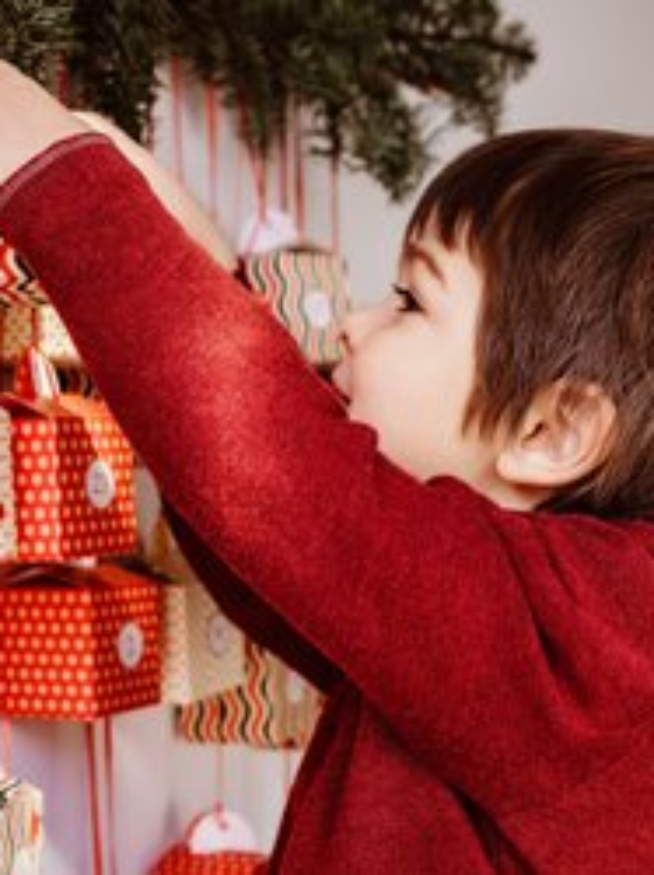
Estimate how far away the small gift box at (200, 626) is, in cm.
85.7
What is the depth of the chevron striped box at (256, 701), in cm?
93.1
